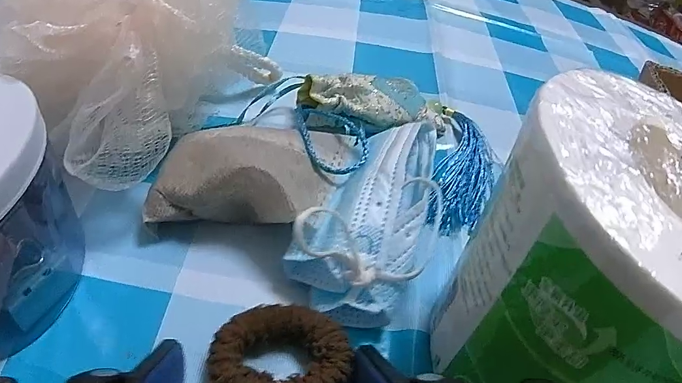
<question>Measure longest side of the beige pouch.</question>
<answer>7cm.</answer>
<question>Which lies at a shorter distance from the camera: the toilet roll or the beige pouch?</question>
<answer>The toilet roll.</answer>
